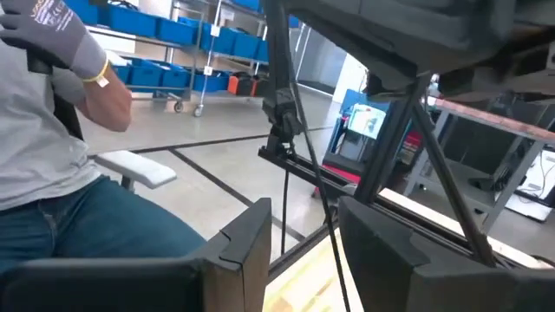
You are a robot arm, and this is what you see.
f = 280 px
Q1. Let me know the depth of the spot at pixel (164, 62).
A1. 330.1 centimeters

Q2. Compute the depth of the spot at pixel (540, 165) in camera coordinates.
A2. 283.5 centimeters

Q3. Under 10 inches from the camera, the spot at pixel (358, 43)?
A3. yes

